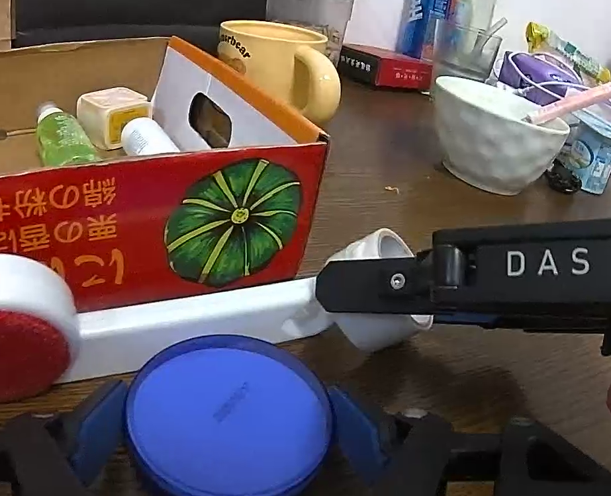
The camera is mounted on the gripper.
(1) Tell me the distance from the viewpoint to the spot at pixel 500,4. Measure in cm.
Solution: 68.6 cm
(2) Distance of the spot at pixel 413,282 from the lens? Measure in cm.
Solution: 14.5 cm
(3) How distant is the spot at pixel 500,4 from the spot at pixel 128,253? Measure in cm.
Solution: 75.4 cm
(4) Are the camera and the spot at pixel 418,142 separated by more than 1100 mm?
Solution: no
